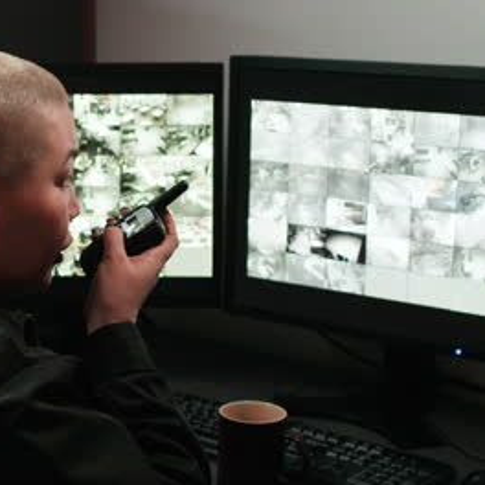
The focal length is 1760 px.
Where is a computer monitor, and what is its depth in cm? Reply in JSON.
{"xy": [149, 162], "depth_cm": 241.2}
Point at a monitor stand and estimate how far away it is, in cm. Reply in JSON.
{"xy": [384, 399], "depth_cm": 227.5}
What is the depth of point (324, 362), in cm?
246.8
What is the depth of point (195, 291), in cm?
243.4
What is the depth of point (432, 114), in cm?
213.2
